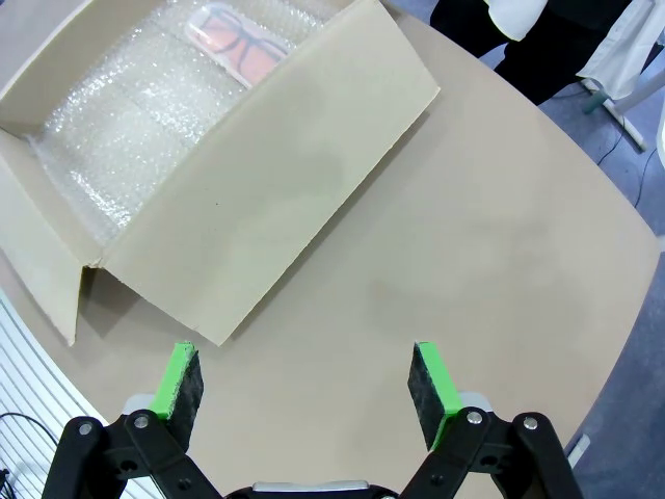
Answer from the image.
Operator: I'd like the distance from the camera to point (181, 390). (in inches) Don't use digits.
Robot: four inches
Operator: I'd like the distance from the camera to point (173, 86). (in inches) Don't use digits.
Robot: fifteen inches
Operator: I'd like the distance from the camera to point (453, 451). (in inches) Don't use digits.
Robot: three inches
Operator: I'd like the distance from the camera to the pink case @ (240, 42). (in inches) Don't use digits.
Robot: fourteen inches
